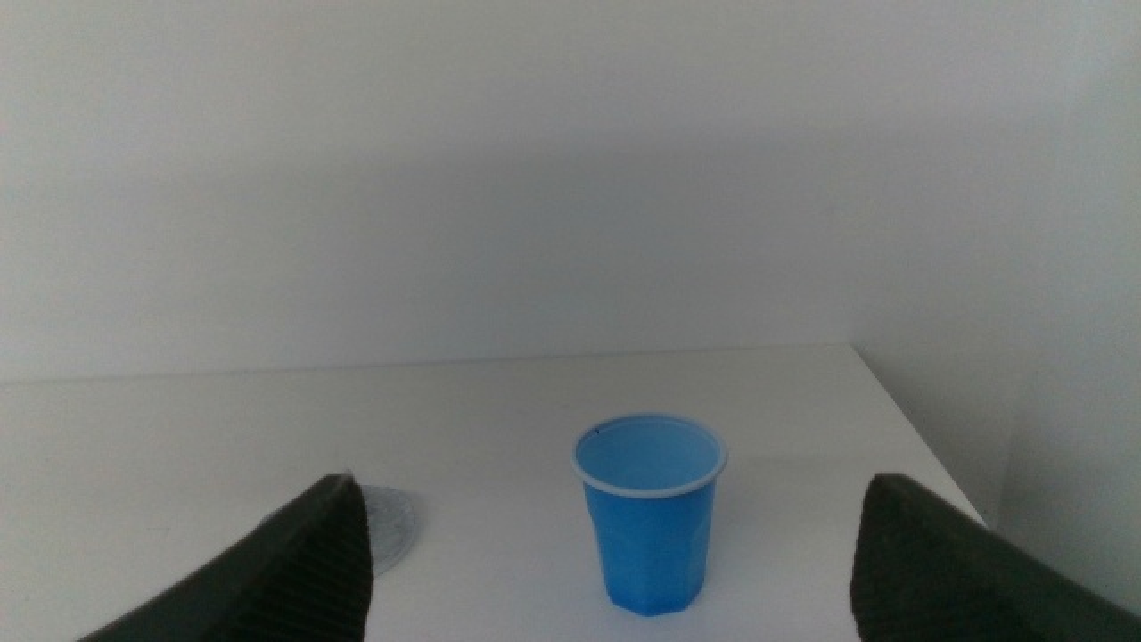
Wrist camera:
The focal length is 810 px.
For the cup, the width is 57 mm.
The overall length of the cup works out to 92 mm.
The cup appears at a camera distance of 358 mm.
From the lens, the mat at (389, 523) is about 452 mm away.
